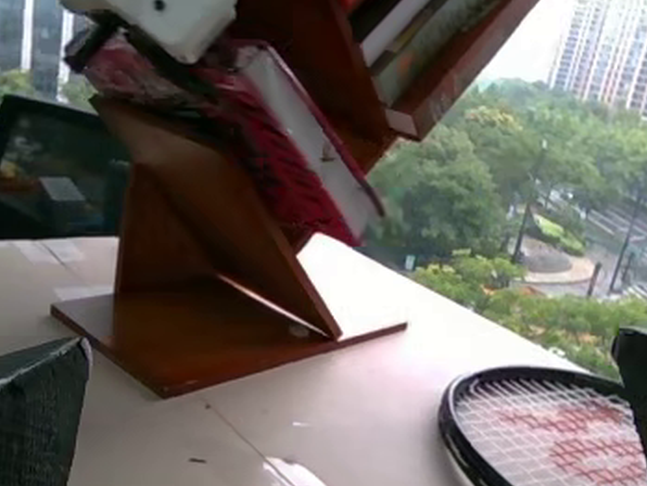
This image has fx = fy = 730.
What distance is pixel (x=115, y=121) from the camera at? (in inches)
20.4
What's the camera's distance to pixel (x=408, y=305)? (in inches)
28.5
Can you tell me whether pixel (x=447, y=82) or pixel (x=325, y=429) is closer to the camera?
pixel (x=325, y=429)
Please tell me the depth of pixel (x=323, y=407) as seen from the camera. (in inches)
19.4
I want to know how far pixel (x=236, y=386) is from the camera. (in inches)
19.7
